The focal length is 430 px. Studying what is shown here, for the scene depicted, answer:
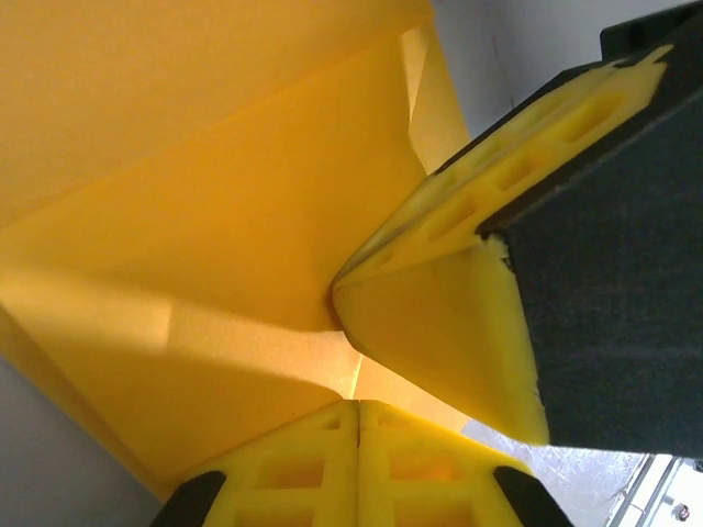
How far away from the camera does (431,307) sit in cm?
6.4

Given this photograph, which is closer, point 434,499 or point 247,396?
point 434,499

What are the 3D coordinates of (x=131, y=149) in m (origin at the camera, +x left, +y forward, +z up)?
(0.032, 0.063, 0.017)

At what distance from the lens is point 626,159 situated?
4.8 centimetres

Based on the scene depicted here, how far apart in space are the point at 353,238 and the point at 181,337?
0.124 feet

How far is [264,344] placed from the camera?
80mm

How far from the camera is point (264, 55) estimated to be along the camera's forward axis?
0.239 ft

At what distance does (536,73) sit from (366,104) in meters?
0.06

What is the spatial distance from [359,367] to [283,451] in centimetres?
2.8

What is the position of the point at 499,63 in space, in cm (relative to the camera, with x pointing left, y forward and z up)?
(-3.8, 10.9, 5.1)

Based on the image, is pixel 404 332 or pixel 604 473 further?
pixel 604 473

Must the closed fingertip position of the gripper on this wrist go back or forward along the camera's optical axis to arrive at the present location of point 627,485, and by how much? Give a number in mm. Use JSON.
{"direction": "forward", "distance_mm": 113}

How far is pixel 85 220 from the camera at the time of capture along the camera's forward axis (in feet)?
0.20

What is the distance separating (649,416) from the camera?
0.197ft

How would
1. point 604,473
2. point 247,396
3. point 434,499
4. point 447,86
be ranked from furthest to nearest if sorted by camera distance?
point 604,473 > point 447,86 > point 247,396 > point 434,499

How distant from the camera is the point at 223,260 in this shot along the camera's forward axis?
2.88 inches

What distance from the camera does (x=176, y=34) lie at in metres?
0.06

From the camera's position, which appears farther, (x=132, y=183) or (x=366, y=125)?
(x=366, y=125)

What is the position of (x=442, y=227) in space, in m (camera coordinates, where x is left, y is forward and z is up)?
(-0.015, 0.071, 0.006)

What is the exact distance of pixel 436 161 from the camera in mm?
100

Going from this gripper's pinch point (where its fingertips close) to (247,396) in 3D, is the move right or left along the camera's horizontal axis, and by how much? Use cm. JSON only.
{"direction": "left", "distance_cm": 2.1}

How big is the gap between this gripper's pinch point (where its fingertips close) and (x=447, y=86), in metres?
0.08

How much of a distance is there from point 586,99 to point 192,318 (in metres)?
0.07

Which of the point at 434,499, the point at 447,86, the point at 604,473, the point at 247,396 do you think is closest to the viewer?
the point at 434,499

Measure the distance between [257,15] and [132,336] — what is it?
0.06 metres

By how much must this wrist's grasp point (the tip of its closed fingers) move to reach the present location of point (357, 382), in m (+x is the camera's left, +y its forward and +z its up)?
(0.000, 0.001, 0.009)

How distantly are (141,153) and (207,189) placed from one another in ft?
0.04
